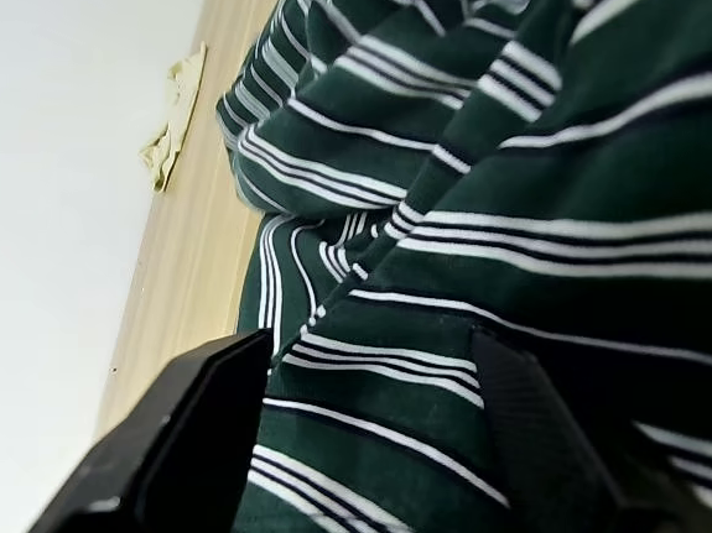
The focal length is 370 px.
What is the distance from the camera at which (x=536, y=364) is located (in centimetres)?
6.9

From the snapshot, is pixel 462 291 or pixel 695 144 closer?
pixel 695 144

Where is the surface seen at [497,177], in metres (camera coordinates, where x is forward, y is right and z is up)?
(0.090, 0.034, 0.021)

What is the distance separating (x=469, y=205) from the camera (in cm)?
9.1

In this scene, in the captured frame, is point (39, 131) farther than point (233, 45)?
Yes

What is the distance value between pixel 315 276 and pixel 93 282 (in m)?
0.602

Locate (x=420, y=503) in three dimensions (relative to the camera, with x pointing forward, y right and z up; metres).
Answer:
(0.090, 0.016, -0.060)

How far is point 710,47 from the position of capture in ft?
0.223

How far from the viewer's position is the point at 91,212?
609mm

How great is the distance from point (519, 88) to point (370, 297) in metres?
0.066

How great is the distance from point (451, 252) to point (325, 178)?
0.233 ft

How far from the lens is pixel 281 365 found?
115 millimetres

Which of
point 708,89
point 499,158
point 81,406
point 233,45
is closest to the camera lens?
point 708,89

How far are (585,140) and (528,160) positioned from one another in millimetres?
12

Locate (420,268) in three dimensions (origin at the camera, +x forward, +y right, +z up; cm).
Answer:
(10.0, 1.7, -0.1)

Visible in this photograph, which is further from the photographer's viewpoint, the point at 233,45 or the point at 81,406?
the point at 81,406

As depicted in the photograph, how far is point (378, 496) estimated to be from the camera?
0.314 ft

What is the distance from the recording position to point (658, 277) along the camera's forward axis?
0.216 feet

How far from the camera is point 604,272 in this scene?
71 millimetres

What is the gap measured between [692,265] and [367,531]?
0.305ft

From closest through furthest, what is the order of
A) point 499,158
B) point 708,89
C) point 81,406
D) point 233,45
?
point 708,89, point 499,158, point 233,45, point 81,406

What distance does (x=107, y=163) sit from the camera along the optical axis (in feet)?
2.064

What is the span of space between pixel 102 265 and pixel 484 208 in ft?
2.239
